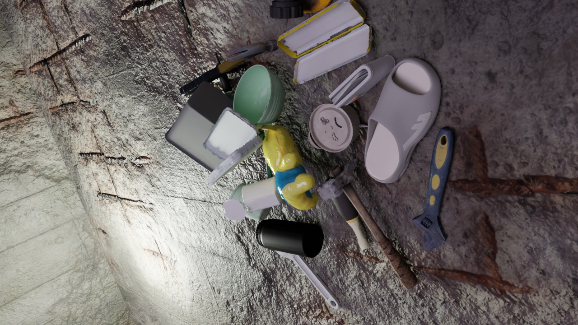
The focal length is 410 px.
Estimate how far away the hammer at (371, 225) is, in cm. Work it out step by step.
Edges: (345, 163), (408, 289)
Actual size parallel to the image plane ≈ 30.4 cm
Size in pixels = √((408 - 345)² + (289 - 163)²) = 141 px
Distance from the camera = focal length × actual size / size in pixels = 410 × 30.4 / 141 = 88.4 cm
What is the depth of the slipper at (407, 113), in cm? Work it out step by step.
Edges: (427, 62), (374, 179)
Actual size parallel to the image plane ≈ 24.1 cm
Size in pixels = √((427 - 374)² + (179 - 62)²) = 128 px
Distance from the camera = focal length × actual size / size in pixels = 410 × 24.1 / 128 = 77.2 cm
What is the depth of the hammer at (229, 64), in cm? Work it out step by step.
Edges: (179, 89), (275, 40)
Actual size parallel to the image plane ≈ 26.5 cm
Size in pixels = √((275 - 179)² + (89 - 40)²) = 108 px
Distance from the camera = focal length × actual size / size in pixels = 410 × 26.5 / 108 = 100.6 cm
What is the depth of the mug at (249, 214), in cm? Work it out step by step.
Edges: (240, 183), (260, 221)
Actual size parallel to the image plane ≈ 12.2 cm
Size in pixels = √((260 - 240)² + (221 - 183)²) = 43 px
Distance from the camera = focal length × actual size / size in pixels = 410 × 12.2 / 43 = 116.3 cm
